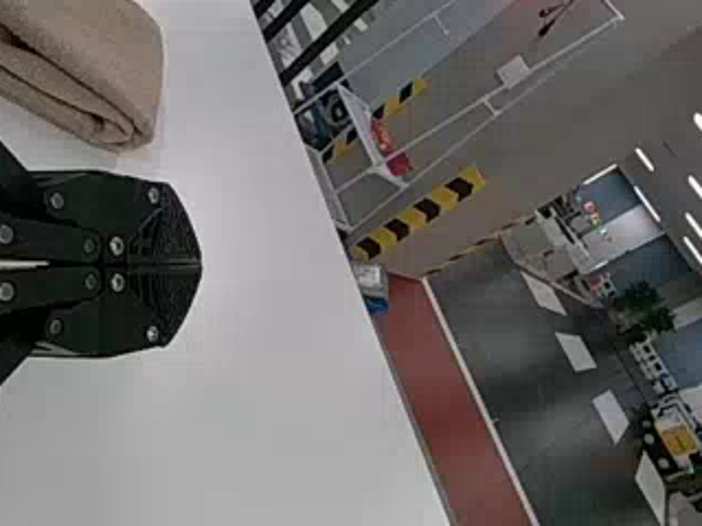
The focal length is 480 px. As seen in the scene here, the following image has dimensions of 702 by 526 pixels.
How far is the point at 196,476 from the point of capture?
0.320m

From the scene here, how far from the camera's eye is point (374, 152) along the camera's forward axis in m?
2.219

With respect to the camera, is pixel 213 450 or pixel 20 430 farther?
pixel 213 450

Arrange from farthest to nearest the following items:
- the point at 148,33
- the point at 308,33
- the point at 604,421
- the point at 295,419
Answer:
the point at 604,421
the point at 308,33
the point at 148,33
the point at 295,419

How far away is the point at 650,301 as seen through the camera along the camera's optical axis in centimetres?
1213.2

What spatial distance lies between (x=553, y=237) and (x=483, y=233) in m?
5.518

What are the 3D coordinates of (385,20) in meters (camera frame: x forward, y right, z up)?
(2.657, 0.192, 1.364)

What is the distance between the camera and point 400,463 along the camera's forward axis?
499 millimetres

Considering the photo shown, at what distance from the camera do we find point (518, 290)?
5884 millimetres

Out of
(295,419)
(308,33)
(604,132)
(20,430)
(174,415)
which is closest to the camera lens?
(20,430)

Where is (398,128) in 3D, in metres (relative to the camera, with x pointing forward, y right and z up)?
(2.535, 0.253, 0.721)

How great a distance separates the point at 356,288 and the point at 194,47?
1.283 ft

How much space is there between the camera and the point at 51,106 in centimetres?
37.9

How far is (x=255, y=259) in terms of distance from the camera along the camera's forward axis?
0.501 meters

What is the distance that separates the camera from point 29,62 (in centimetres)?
36.5

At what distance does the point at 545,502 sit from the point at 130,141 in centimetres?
334.2

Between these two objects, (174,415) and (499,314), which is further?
(499,314)

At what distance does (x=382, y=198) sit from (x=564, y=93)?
0.974 metres

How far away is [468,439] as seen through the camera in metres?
2.599

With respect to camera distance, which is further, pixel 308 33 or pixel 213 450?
pixel 308 33

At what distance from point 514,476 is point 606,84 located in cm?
219.9

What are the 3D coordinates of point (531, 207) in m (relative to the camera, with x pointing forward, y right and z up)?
(2.766, 1.061, 0.328)

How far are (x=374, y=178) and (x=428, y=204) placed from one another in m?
0.346
